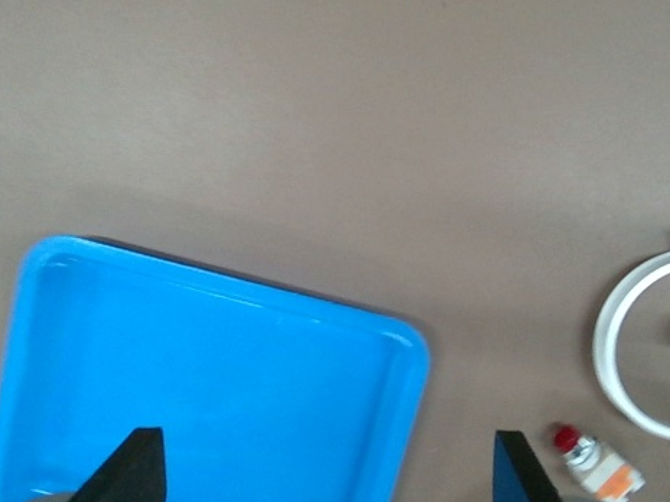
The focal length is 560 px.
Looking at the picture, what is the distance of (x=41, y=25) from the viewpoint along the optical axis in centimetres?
45.2

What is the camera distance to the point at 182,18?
0.448 m

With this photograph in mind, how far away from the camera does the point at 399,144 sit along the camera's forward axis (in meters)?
0.456

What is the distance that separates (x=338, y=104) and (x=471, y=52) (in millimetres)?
115

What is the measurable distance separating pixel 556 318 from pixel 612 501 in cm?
16.6

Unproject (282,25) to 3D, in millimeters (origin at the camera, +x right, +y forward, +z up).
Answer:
(-42, 446, 180)

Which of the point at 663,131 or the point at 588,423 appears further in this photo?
the point at 588,423

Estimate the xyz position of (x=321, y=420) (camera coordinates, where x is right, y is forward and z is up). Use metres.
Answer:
(-0.011, 0.487, -0.147)

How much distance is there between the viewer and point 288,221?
46.7cm

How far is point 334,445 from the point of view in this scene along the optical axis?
49.0 cm

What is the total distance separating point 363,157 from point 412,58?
0.291 ft

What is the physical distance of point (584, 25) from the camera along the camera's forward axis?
1.440ft

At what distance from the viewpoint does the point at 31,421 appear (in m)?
0.488

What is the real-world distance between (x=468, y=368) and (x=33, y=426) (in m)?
0.378

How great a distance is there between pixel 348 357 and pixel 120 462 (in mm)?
355

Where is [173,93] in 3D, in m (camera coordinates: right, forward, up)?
(-0.129, 0.456, 0.127)

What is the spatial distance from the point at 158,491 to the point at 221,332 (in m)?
0.333

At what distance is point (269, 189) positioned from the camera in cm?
46.4

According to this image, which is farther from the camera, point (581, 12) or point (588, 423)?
point (588, 423)

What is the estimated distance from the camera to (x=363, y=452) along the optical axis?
49.0cm
